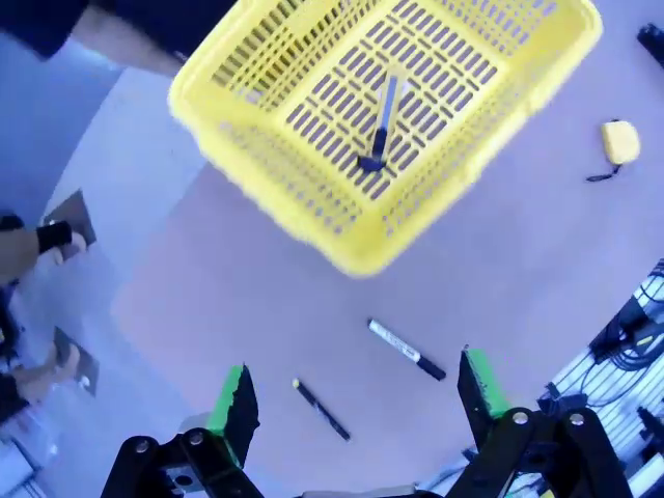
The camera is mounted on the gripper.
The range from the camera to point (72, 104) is 1.52 m.
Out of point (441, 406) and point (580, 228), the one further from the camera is point (441, 406).
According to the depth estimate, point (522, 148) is 0.44 m from the camera.
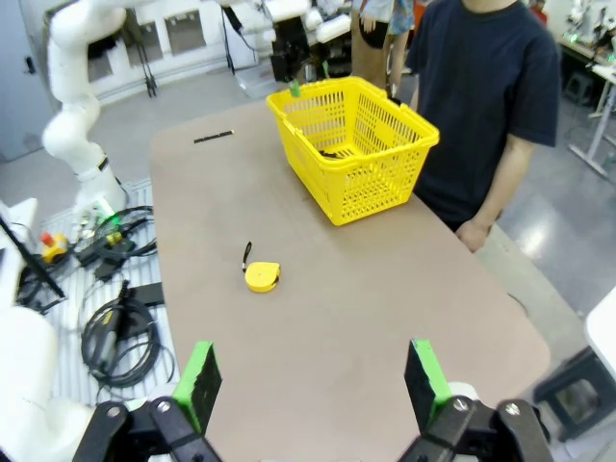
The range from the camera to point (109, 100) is 3.68 m.
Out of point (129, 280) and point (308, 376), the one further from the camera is point (129, 280).
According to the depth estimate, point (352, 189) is 0.65 m from the camera.
